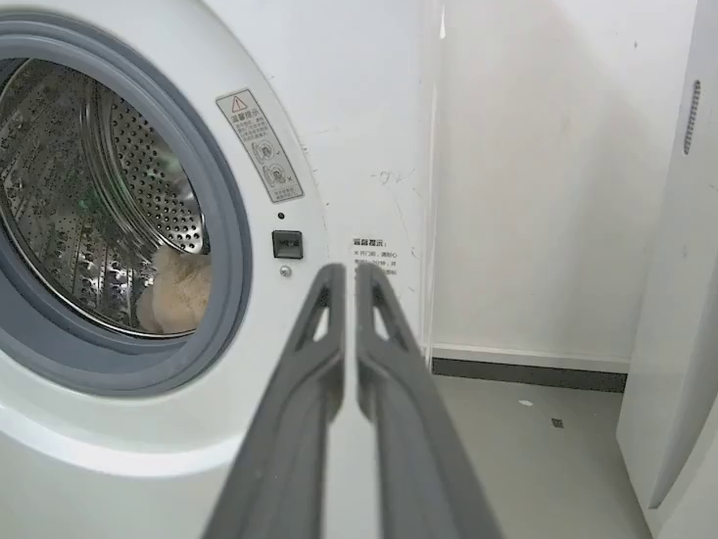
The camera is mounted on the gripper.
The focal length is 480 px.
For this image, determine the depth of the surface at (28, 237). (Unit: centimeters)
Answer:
The camera is 54.0 cm from the surface at (28, 237).
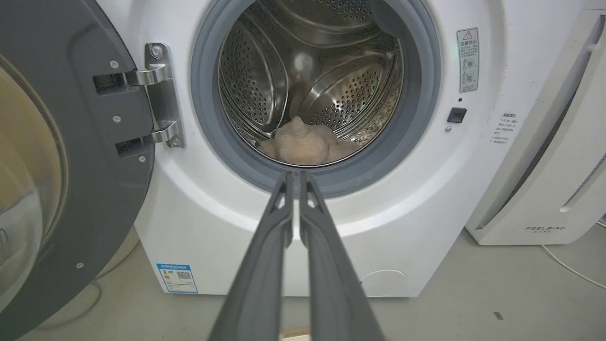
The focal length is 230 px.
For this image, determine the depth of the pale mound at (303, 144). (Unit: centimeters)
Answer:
The camera is 53.5 cm from the pale mound at (303, 144).
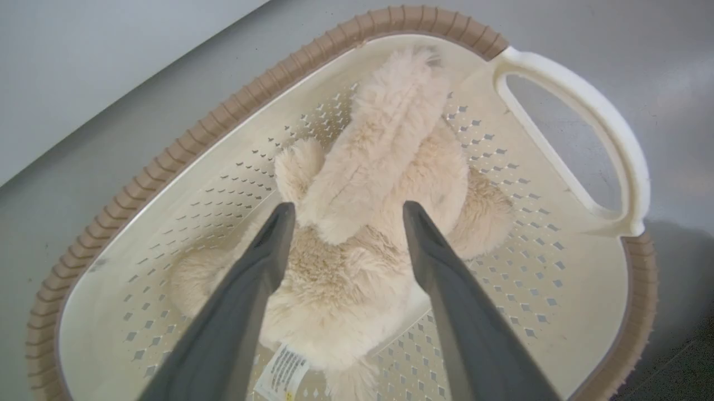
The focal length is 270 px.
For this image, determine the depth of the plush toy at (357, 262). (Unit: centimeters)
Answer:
The camera is 17.0 cm from the plush toy at (357, 262).
